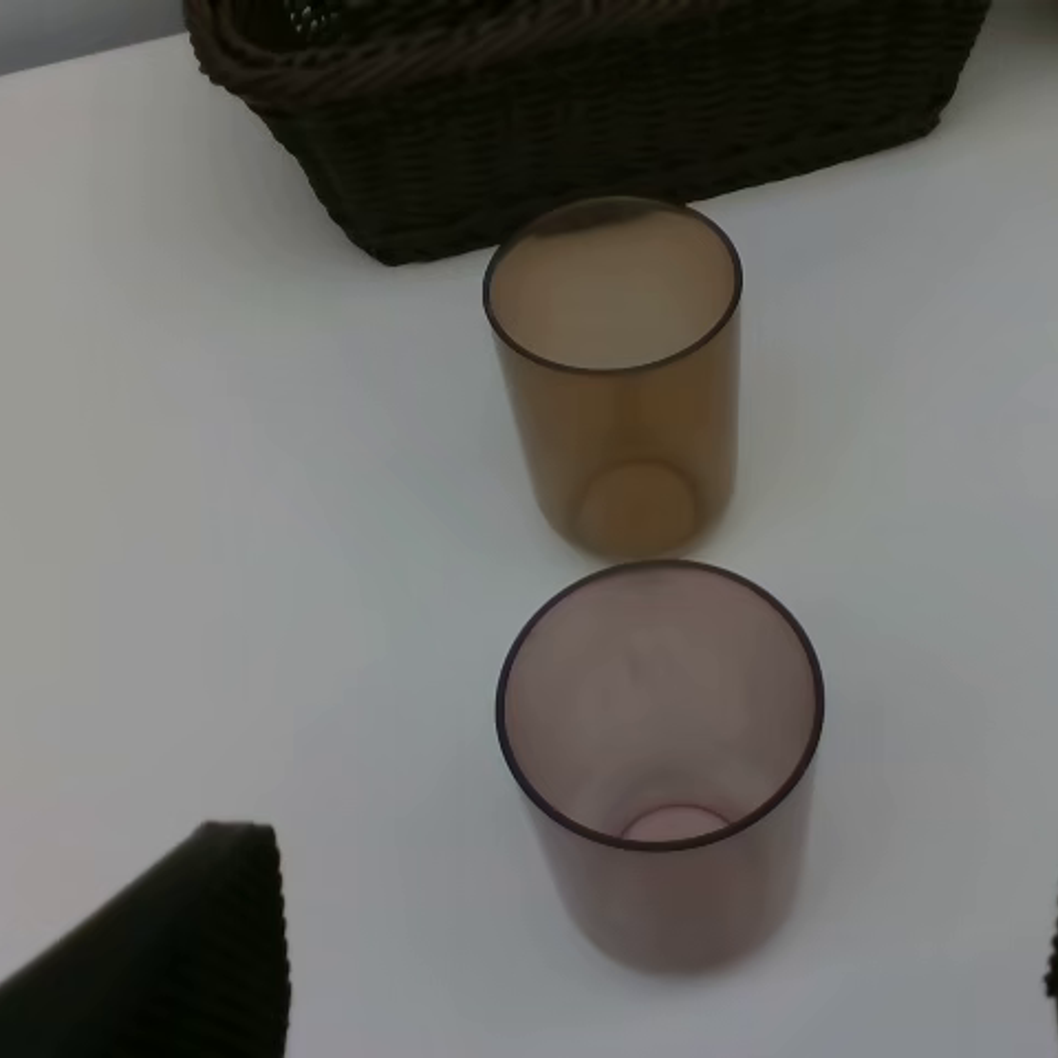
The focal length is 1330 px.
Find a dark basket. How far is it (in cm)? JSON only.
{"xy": [583, 113], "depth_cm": 46.4}
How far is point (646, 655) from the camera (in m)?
0.324
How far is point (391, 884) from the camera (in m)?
0.361
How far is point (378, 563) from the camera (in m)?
0.425
